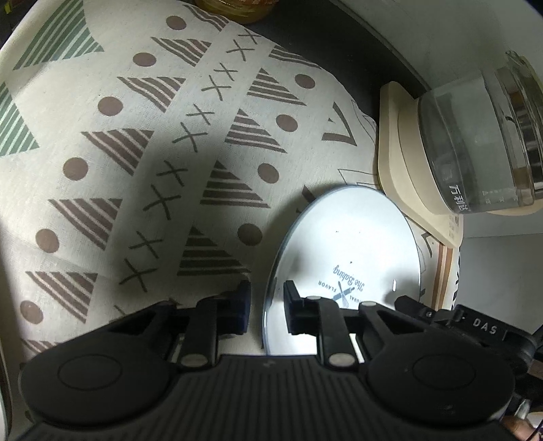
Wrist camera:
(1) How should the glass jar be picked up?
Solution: Grip it gently and steady it first, since it could roll and the glass could break.
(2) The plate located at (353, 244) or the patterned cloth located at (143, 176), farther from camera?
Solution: plate
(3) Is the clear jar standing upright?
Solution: No, the clear jar at the right appears to be lying on its side.
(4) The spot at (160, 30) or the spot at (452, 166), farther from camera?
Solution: spot at (452, 166)
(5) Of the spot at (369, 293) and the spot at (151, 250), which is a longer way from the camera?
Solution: spot at (369, 293)
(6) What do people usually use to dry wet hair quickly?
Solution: A hair dryer
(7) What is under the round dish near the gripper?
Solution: The dish near the gripper is on a cloth printed with triangles and dots.
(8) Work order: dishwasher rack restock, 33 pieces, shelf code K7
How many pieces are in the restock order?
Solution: 33 pieces
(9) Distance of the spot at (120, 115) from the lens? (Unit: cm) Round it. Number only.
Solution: 13
